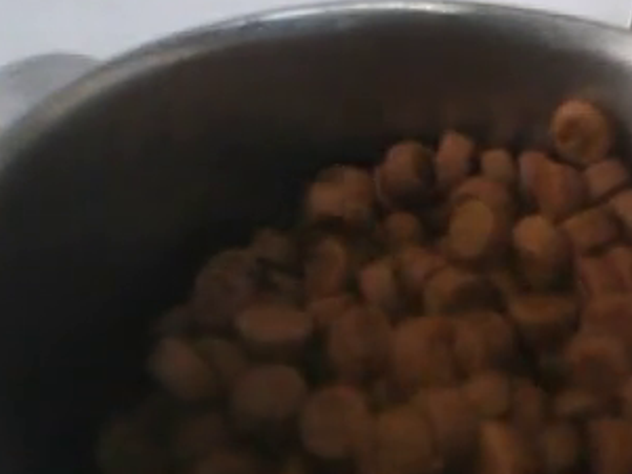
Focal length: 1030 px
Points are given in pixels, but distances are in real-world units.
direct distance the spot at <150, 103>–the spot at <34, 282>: 2.1 centimeters
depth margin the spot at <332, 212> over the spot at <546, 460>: 3.8 centimeters
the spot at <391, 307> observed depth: 10.5 centimeters
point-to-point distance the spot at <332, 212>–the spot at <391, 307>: 1.5 centimeters
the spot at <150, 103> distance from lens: 10.7 centimeters
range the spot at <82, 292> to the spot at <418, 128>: 4.0 centimeters
